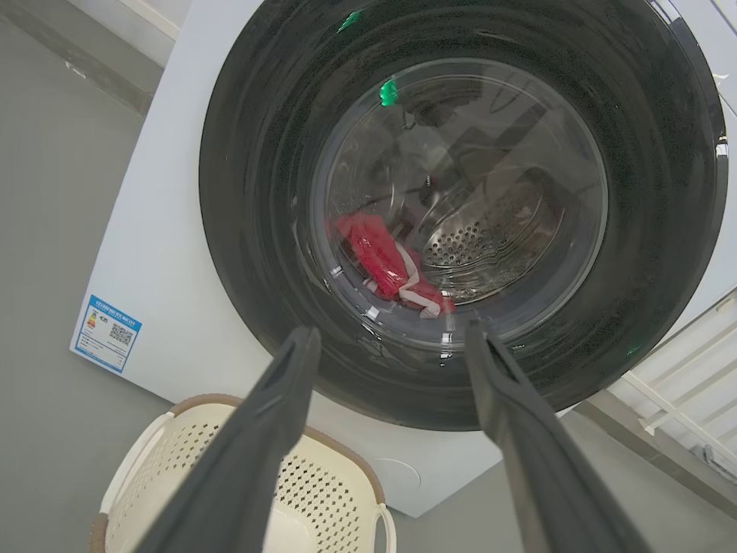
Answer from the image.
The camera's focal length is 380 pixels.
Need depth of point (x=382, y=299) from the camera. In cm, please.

approximately 47.8 cm

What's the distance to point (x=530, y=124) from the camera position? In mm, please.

approximately 327 mm

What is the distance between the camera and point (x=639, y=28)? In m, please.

approximately 0.239 m

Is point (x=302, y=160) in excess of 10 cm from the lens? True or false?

true

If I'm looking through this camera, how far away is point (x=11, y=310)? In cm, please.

approximately 51.5 cm

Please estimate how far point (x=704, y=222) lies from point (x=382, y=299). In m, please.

approximately 0.334 m

